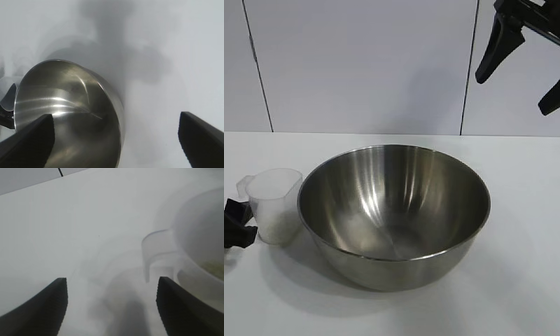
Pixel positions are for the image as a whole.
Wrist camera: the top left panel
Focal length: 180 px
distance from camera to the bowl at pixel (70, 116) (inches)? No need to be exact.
Approximately 13 in.

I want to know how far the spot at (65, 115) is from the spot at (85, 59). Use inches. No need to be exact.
approx 4 in

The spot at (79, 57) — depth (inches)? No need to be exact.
It's about 13 in away.

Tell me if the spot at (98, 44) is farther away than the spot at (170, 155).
Yes.

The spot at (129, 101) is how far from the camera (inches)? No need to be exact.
About 12 in.

